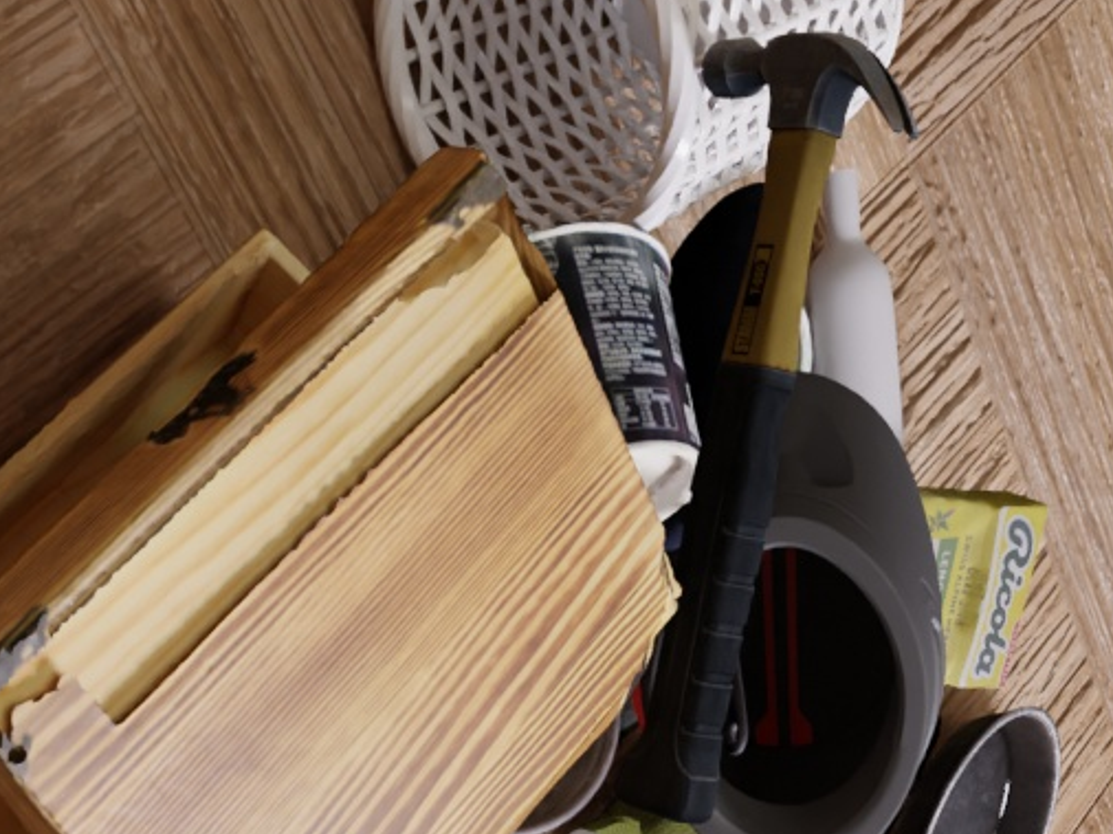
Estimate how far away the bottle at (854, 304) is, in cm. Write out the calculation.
Edge pixels: (847, 168), (874, 409)
True span: about 14.7 cm
Span in the image = sqrt((874 - 847)^2 + (409 - 168)^2) = 243 px
Focal length: about 2020 px
Depth = focal length * true span / span in the image = 2020 * 14.7 / 243 = 122.2 cm
